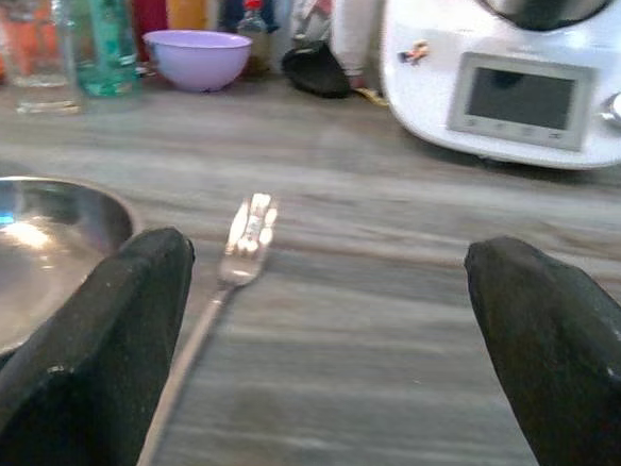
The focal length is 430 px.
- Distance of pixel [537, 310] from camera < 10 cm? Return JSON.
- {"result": true}
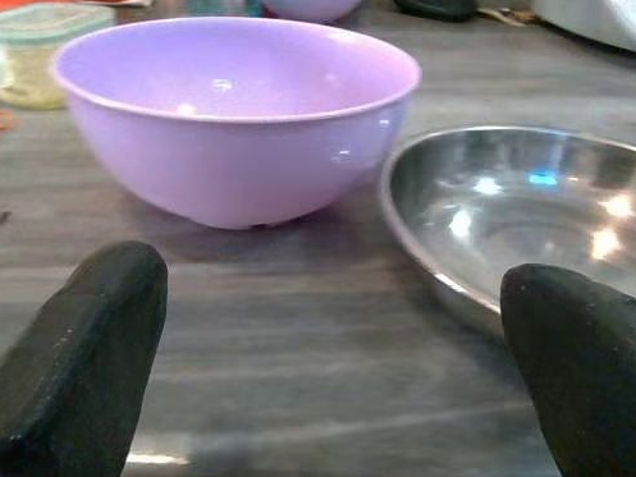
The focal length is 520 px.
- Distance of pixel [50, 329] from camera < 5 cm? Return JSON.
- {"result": false}
